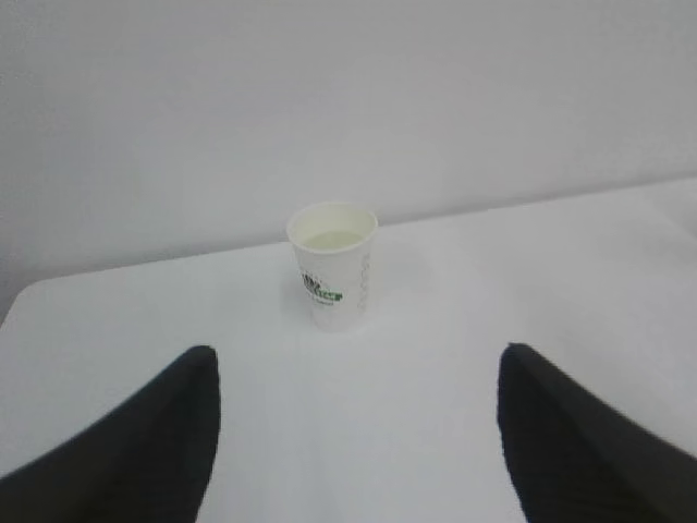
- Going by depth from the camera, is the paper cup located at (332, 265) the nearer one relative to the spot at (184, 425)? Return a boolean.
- False
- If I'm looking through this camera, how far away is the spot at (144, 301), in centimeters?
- 61 centimeters.
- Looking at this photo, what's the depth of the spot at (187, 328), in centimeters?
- 57 centimeters.
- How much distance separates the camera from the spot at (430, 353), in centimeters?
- 51 centimeters.
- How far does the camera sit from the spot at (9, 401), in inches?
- 20 inches.
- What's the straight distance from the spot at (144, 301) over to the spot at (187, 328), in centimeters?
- 8 centimeters.
